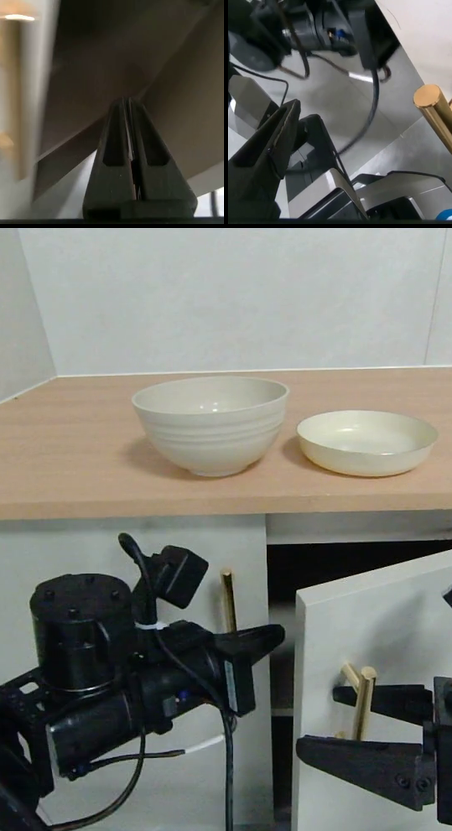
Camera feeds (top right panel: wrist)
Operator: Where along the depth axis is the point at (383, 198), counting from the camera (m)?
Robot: 0.666 meters
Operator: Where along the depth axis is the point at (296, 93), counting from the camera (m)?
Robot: 0.677 meters
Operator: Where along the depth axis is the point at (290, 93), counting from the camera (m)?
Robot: 0.676 meters
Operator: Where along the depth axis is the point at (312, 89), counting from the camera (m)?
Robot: 0.672 meters
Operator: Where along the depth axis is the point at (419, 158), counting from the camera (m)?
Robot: 0.793 meters
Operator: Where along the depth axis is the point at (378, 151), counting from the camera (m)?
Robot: 0.913 meters
